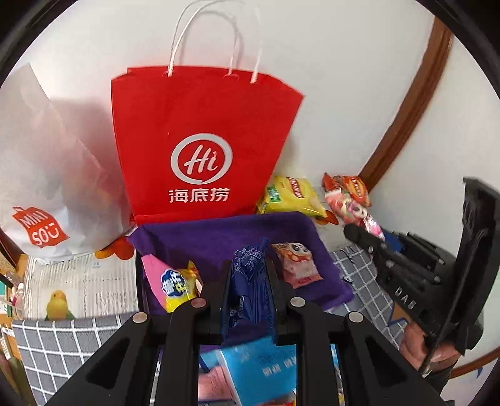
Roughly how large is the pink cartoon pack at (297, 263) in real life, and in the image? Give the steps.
True size ≈ 7.7 cm
Endpoints: (290, 242), (306, 285)
Size in pixels = sqrt((306 - 290)^2 + (285 - 242)^2) = 46 px
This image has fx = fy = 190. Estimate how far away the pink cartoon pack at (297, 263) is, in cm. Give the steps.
Distance = focal length * true size / size in pixels = 190 * 7.7 / 46 = 31.8 cm
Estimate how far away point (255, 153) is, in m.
0.26
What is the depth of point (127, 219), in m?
0.30
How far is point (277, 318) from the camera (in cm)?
6.9
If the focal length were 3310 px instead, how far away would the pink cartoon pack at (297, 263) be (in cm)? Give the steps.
Distance = focal length * true size / size in pixels = 3310 * 7.7 / 46 = 554.1 cm
